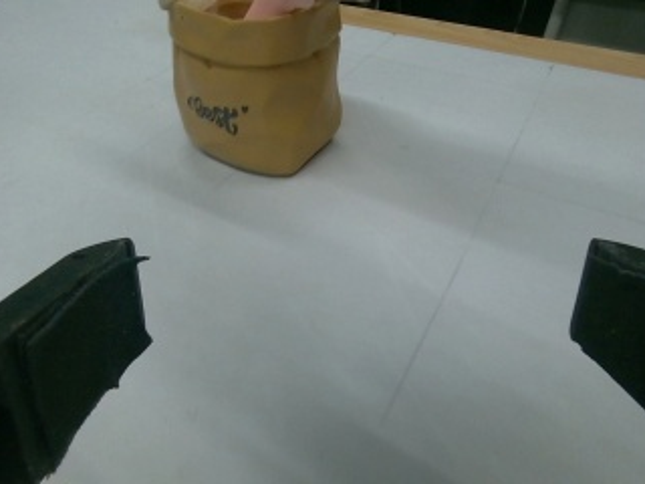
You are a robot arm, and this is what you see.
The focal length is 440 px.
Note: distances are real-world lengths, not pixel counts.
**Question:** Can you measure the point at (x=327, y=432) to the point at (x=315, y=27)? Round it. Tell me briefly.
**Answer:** That's roughly 15cm.

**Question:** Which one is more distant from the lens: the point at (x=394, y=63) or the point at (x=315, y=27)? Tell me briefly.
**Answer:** The point at (x=394, y=63) is the more distant one.

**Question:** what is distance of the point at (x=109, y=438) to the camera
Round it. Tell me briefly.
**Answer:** About 13cm from the camera.

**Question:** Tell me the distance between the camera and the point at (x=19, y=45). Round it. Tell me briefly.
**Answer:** 35cm, roughly.

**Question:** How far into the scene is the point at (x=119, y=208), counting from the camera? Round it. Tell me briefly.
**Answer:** The depth is 21cm.

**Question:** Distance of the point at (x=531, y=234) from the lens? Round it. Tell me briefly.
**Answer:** Close to 19cm.

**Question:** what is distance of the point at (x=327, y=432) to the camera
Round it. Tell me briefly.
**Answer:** 13cm.

